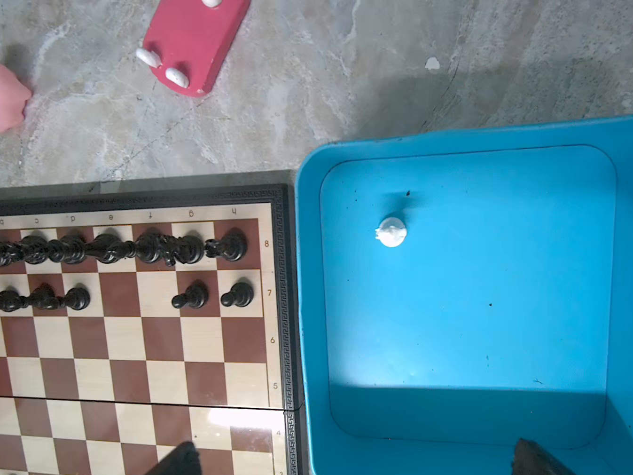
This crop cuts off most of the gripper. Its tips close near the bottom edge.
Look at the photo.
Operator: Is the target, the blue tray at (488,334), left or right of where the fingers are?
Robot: Right.
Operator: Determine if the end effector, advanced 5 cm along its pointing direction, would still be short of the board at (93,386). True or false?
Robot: True.
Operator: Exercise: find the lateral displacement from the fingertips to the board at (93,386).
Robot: Left by 19.9 cm.
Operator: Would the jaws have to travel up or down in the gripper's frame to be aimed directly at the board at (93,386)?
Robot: Down.
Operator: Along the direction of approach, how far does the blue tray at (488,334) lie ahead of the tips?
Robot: 11.2 cm.
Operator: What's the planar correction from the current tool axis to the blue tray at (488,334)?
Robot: Right by 9.1 cm, down by 3.9 cm.
